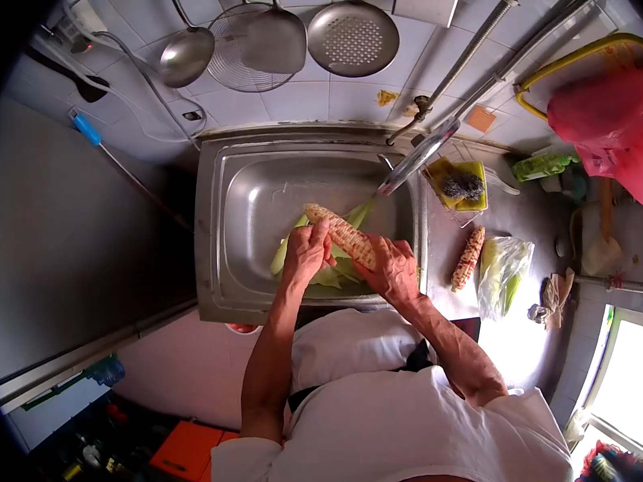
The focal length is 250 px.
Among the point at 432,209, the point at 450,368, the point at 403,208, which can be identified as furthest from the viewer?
the point at 403,208

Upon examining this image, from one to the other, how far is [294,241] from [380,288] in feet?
0.57

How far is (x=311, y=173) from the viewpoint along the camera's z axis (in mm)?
784

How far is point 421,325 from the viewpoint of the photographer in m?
0.39

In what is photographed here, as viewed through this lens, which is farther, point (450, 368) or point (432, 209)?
point (432, 209)

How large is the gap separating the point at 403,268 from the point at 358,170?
44.7 cm

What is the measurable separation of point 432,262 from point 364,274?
0.921 feet

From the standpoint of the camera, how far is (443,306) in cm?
63.5

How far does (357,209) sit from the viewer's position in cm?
76.6

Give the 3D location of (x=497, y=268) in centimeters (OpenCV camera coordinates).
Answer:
(48.7, 7.5, 56.0)

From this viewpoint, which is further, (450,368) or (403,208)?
(403,208)

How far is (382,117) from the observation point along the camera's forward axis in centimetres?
56.9

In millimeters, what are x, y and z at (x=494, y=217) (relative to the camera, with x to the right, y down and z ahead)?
(537, -81, 632)

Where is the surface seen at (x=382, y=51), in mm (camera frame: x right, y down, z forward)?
(75, -261, 258)

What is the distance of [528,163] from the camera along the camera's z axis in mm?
547

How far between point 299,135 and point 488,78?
49.2 centimetres

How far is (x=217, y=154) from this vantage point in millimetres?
650

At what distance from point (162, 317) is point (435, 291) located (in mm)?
914

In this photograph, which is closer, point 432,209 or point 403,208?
point 432,209

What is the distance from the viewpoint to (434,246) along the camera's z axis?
63.0 centimetres

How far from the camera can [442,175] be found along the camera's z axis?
480mm

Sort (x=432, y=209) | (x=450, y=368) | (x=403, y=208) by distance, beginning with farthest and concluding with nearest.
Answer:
(x=403, y=208), (x=432, y=209), (x=450, y=368)

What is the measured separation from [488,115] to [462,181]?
19.0 cm
